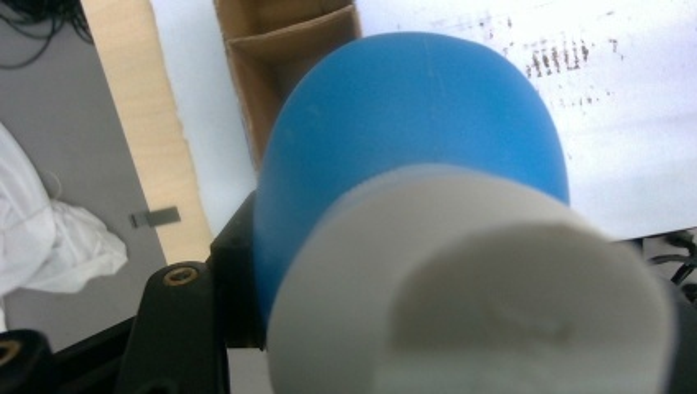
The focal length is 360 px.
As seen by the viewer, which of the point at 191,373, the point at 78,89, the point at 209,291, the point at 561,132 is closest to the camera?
the point at 191,373

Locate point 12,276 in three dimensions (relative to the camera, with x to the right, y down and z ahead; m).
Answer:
(-1.079, 0.254, 1.136)

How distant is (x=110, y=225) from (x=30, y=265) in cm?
25.7

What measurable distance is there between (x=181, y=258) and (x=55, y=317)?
116.9 centimetres

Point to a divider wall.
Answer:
(280, 50)

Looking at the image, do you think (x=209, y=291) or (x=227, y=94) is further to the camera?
(x=227, y=94)

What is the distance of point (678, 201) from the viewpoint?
17.47 inches

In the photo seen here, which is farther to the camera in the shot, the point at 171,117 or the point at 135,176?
the point at 135,176

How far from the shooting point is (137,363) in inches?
2.41

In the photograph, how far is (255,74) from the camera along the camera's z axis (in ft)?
1.04

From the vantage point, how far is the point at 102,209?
1175 millimetres

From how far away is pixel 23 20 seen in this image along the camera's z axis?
106.1cm

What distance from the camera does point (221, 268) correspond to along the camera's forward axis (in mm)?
89

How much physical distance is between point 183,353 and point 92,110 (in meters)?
1.33

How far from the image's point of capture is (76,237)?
116.0 cm

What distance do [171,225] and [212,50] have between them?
237 mm

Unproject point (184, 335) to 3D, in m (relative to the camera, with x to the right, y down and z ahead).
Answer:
(-0.031, 0.026, 0.068)

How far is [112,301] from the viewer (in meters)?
1.25
